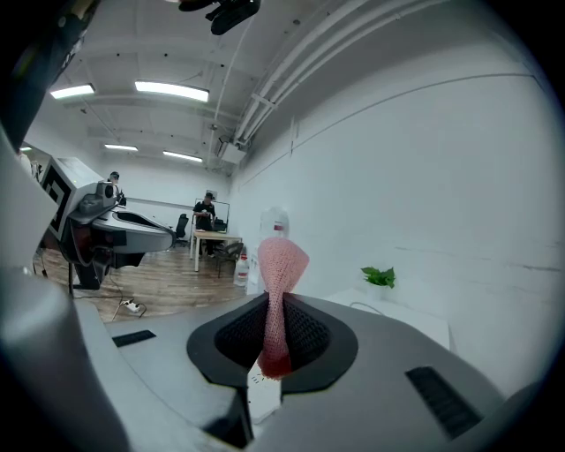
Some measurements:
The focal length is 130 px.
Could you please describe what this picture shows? A wide-angle view from a gripper holding a pinkish-red piece of fabric in a white-walled room with a wooden floor, a green plant on the right, and people and robotic equipment in the background.
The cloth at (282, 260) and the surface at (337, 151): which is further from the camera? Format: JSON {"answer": "surface at (337, 151)"}
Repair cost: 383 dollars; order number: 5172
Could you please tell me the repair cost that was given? The repair cost is 383 dollars.
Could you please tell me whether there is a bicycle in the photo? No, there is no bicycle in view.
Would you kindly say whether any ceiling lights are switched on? Yes, several ceiling lights are on.
